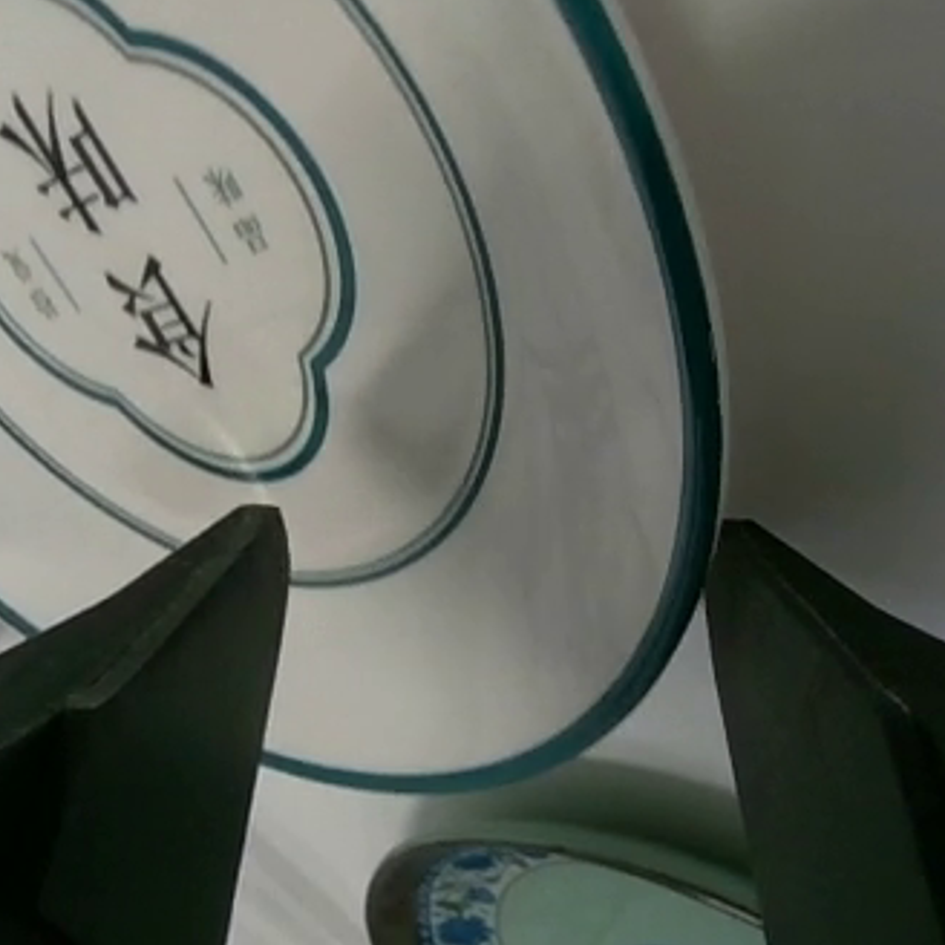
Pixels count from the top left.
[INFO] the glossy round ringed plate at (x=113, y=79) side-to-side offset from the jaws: left: 50 millimetres
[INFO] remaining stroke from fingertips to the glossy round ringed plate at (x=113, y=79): 50 millimetres
